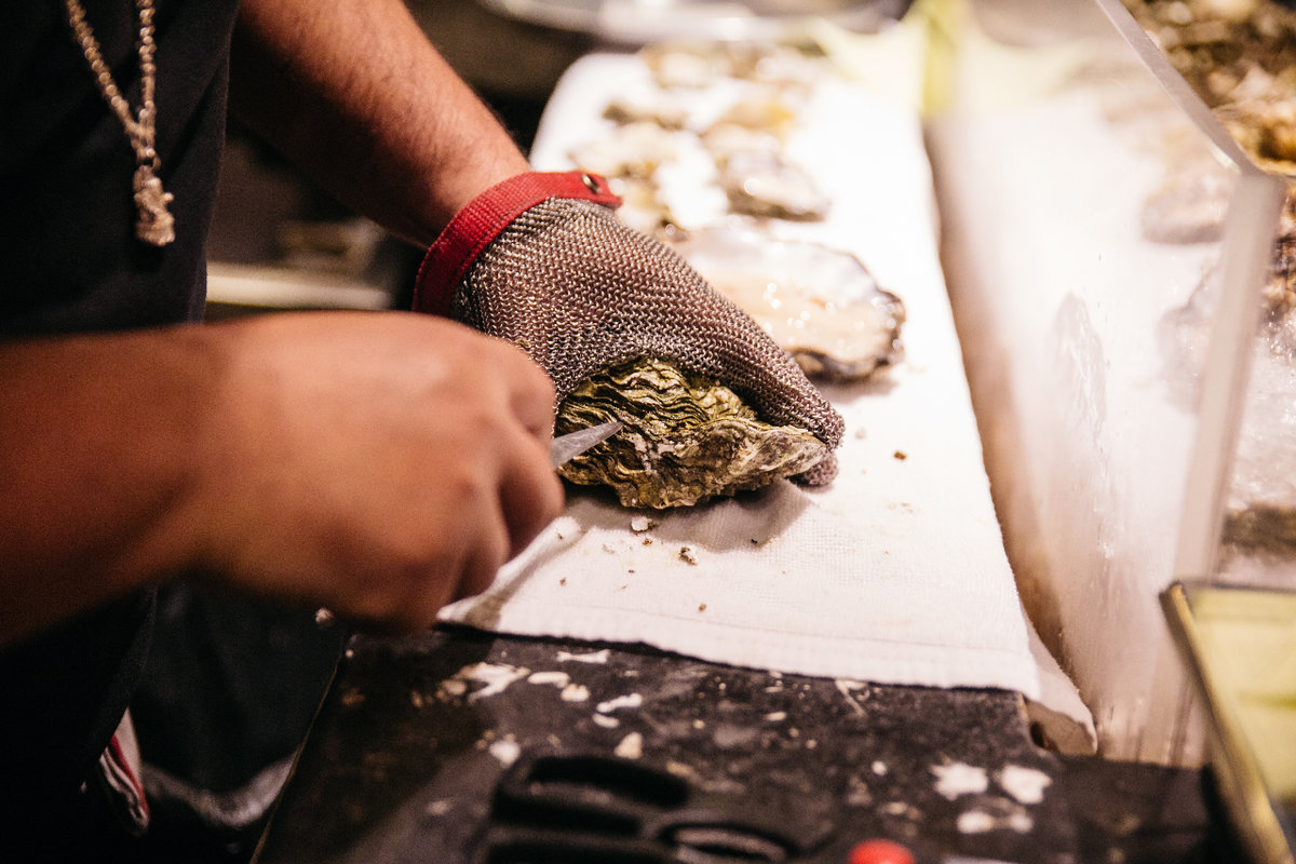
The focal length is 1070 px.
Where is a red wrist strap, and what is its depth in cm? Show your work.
Location: (491, 226)
Edges: (414, 287), (595, 174)
Size in the image = √((595 - 414)² + (287 - 174)²) = 213 px
Physical size ≈ 9.4 cm
Depth = focal length · physical size / size in the image = 1070 · 9.4 / 213 = 47.2 cm
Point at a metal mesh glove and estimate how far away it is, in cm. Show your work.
Location: (605, 300)
Edges: (449, 227), (842, 426)
Size in the image = √((842 - 449)² + (426 - 227)²) = 441 px
Physical size ≈ 19.0 cm
Depth = focal length · physical size / size in the image = 1070 · 19.0 / 441 = 46.1 cm
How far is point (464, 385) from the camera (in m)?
0.30
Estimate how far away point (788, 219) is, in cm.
63.9
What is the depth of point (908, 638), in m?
0.39
